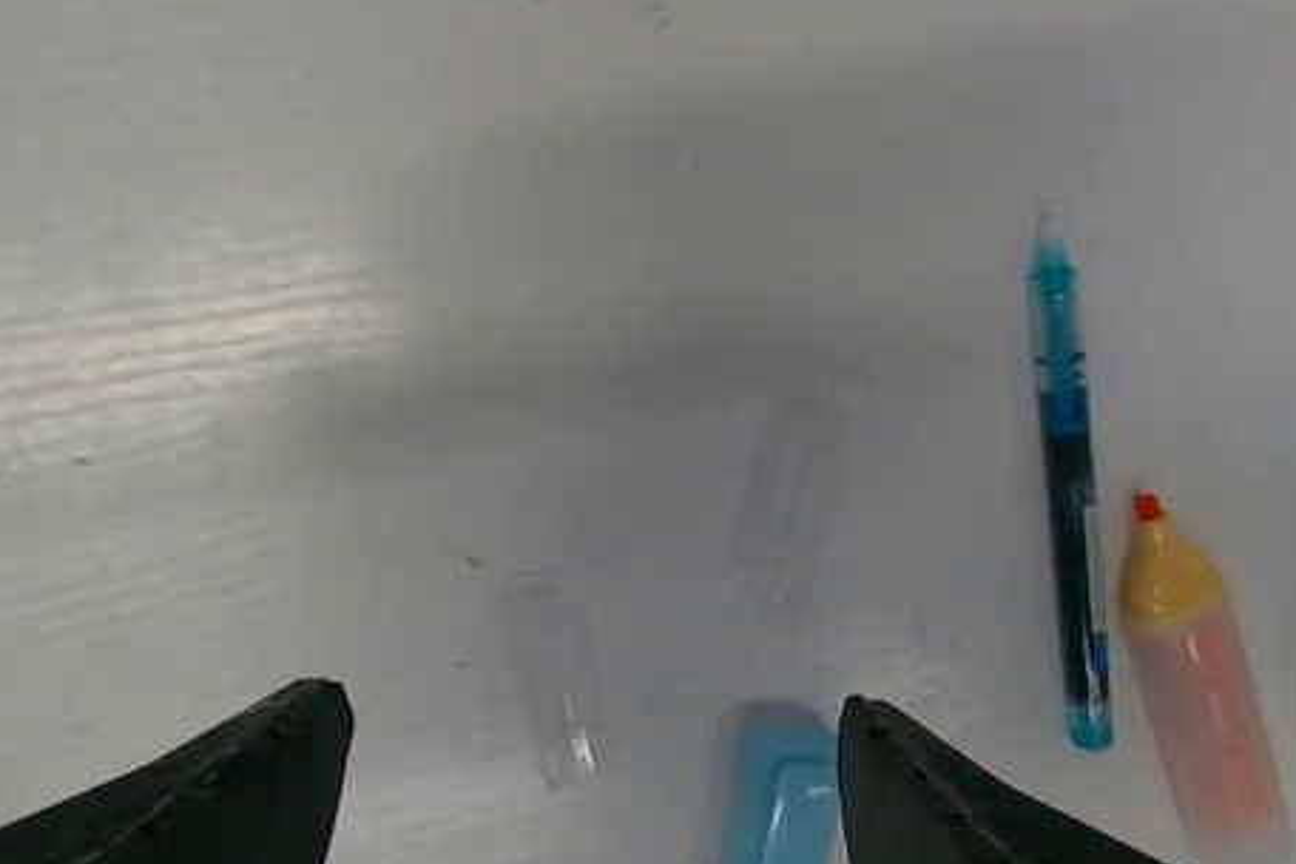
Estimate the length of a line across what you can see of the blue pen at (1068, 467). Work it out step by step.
Physical size ~ 12.1 cm
Opposite edges: (1046, 214), (1094, 749)
Apparent size = sqrt((1094 - 1046)**2 + (749 - 214)**2) = 537 px
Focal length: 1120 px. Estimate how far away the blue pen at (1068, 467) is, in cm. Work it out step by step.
Depth = focal length * physical size / apparent size = 1120 * 12.1 / 537 = 25.2 cm
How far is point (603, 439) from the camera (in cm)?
23.1
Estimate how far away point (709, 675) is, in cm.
24.7
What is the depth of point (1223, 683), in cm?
25.7
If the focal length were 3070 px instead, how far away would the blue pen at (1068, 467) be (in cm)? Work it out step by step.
Depth = focal length * physical size / apparent size = 3070 * 12.1 / 537 = 69.2 cm
